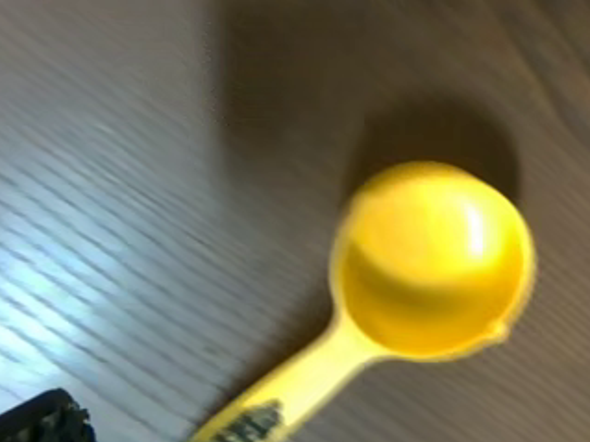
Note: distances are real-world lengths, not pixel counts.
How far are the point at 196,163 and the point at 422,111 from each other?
0.262 ft

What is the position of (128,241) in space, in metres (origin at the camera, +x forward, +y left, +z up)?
(0.209, 0.055, -0.007)

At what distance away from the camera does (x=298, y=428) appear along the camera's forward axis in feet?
0.75

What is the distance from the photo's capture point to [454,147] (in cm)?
21.4

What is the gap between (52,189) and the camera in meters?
0.20

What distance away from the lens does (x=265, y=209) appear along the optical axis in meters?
0.21

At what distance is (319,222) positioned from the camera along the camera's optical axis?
0.703 feet

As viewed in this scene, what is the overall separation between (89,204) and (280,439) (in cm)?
11.0

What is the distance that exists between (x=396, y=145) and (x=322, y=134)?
27 mm

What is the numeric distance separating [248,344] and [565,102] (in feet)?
0.48

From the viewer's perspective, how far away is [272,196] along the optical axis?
0.21 m

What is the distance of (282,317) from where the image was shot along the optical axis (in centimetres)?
22.0

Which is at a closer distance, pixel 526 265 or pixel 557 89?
pixel 526 265

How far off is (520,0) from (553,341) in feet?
0.44

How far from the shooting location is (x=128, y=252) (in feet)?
0.69

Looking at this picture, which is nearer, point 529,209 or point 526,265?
point 526,265

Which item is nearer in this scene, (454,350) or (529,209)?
(454,350)

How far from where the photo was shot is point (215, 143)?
0.672ft

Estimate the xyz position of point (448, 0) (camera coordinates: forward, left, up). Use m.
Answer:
(0.203, -0.053, 0.076)

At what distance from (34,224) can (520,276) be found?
0.16 metres

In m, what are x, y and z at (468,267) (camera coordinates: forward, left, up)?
(0.212, -0.063, -0.017)
